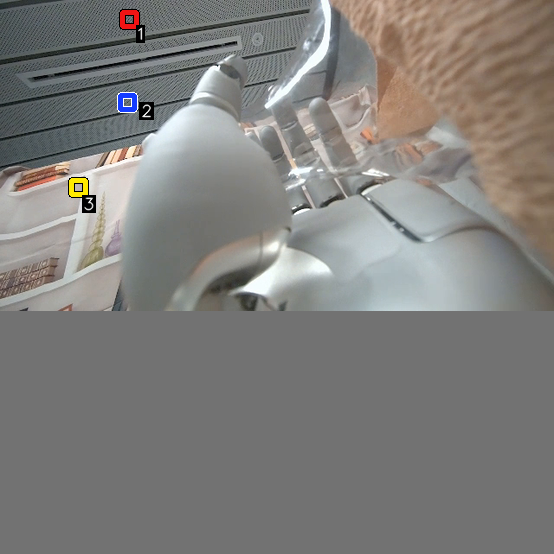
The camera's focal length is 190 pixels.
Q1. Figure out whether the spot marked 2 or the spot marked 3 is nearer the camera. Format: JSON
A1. {"value": "spot marked 3"}

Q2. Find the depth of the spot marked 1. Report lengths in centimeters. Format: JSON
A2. {"value_cm": 101.0}

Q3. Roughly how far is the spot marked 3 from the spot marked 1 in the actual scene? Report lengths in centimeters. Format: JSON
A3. {"value_cm": 86.8}

